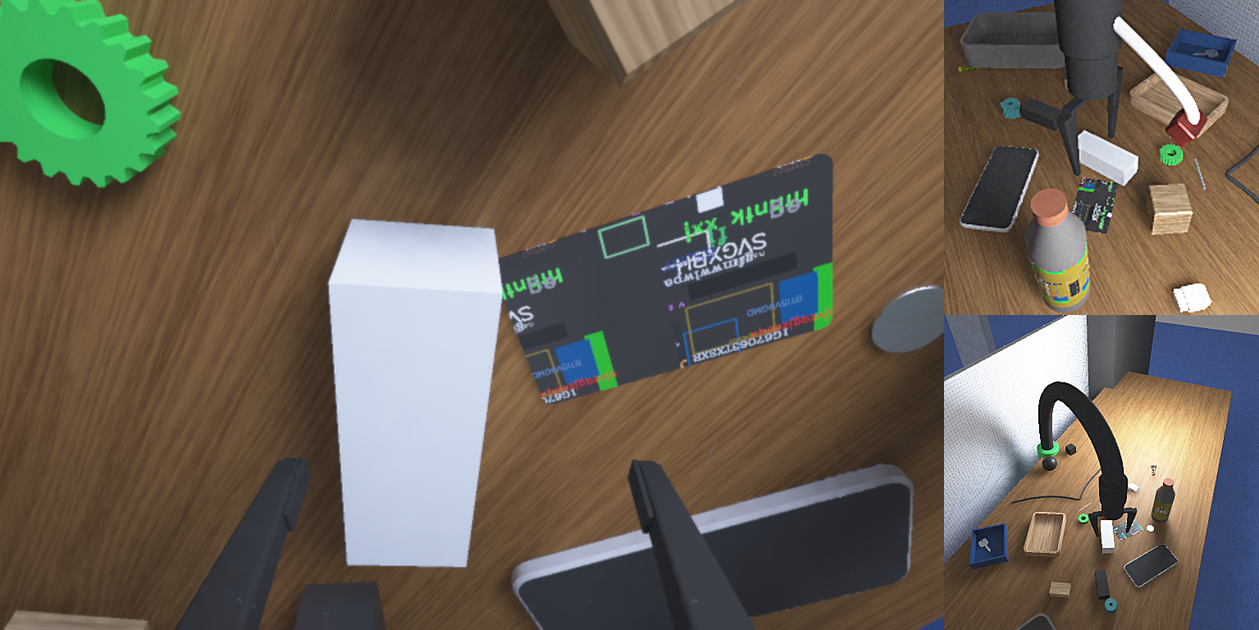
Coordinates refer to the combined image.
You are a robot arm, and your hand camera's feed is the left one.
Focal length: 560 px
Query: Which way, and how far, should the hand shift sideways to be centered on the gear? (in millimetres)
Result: left 87 millimetres
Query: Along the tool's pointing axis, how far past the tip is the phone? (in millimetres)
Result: 25 millimetres
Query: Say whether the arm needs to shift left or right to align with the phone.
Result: right
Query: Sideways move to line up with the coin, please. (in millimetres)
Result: right 126 millimetres
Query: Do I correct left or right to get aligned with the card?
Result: right
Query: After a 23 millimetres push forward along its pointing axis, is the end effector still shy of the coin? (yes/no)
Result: yes
